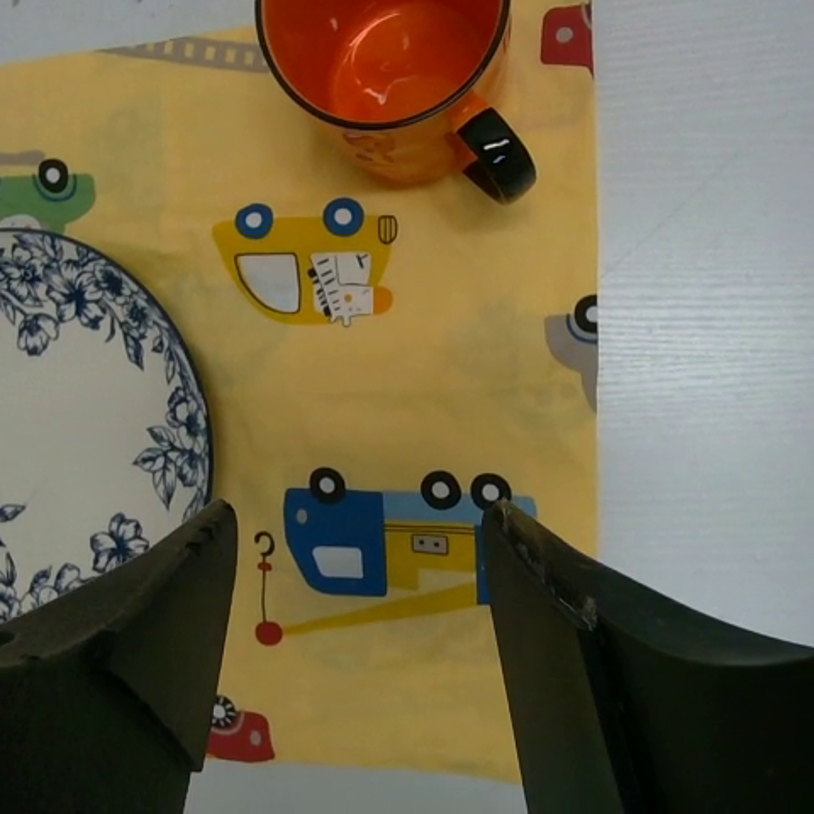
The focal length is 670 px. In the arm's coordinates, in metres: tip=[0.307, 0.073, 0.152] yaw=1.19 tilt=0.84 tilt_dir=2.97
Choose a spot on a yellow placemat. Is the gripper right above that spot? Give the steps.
Yellow placemat: at (467, 380)
Where the gripper would land: (439, 452)
Offset right in the image ~ 0.012 m
Offset up in the image ~ 0.032 m
Image right, in the arm's axes = (cos(yaw), sin(yaw)) = (cos(1.19), sin(1.19)) = (0.372, 0.928)
Image up, in the arm's axes = (-sin(yaw), cos(yaw)) = (-0.928, 0.372)
Move = offset right * image right + offset up * image up = 0.012 * (0.372, 0.928) + 0.032 * (-0.928, 0.372) = (-0.025, 0.023) m
Goal = tip + move = (0.307, 0.073) + (-0.025, 0.023) = (0.282, 0.096) m
Length of the move = sqrt((-0.025)**2 + 0.023**2) = 0.034 m
Lined up (within 0.02 m)? 0.034 >= 0.02, so no
